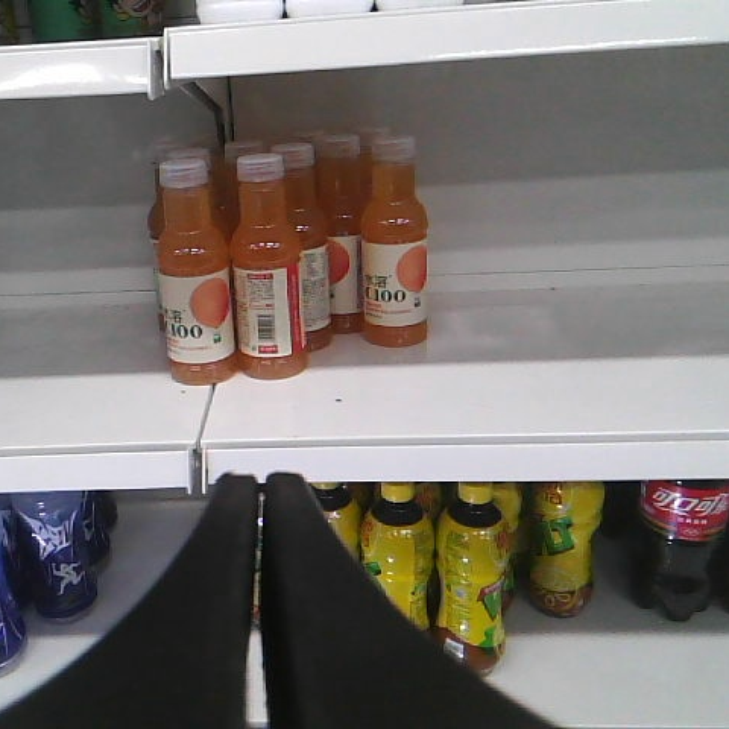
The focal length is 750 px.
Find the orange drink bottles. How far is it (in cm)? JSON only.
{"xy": [265, 257], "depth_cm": 64.0}
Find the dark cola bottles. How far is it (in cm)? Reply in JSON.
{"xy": [682, 530], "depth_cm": 72.4}
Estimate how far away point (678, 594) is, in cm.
75.0
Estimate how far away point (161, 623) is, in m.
0.07
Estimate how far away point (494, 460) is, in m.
0.56
